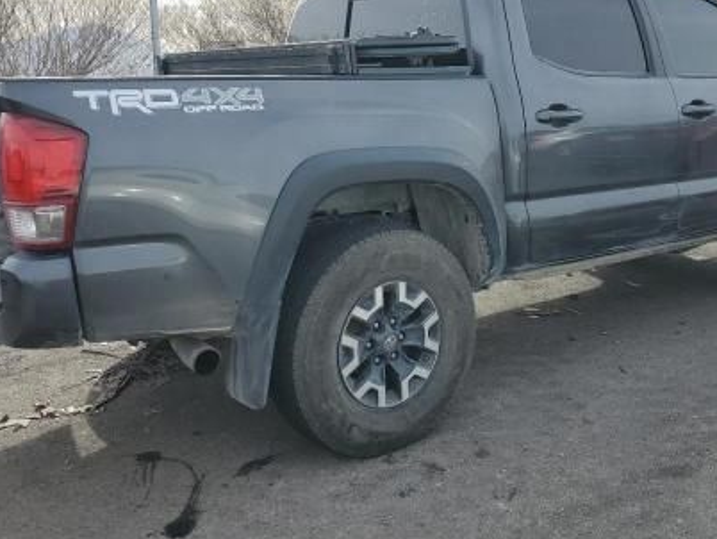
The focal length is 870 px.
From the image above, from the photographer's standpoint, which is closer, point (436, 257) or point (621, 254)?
point (436, 257)

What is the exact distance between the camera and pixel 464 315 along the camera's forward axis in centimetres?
348

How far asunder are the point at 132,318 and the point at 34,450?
3.42 ft

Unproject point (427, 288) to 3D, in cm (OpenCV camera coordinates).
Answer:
(27, 7, 337)

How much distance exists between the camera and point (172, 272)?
2.86 m

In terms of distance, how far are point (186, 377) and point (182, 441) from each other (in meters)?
0.70

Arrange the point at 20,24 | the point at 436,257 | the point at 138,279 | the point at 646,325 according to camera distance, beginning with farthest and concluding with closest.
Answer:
the point at 20,24 > the point at 646,325 > the point at 436,257 > the point at 138,279

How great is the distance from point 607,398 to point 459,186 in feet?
3.99

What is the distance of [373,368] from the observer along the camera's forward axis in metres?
3.32

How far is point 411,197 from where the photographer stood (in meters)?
3.56

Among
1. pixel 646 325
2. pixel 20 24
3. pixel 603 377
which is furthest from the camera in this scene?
pixel 20 24

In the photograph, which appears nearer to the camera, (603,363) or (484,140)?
(484,140)

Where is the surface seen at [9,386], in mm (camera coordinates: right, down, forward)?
(-1603, 533, 4205)

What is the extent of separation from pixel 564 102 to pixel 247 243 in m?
1.61

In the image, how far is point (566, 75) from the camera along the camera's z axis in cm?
376

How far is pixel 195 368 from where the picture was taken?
3.03 m

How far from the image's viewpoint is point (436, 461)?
3323mm

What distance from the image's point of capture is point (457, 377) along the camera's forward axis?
11.5ft

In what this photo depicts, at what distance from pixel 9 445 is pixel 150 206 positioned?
142 centimetres

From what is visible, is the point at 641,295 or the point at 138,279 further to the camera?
the point at 641,295

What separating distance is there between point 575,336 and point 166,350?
2.12m

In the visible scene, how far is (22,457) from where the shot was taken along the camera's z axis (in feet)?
11.5

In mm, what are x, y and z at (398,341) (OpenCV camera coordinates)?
(156, 275, 3370)
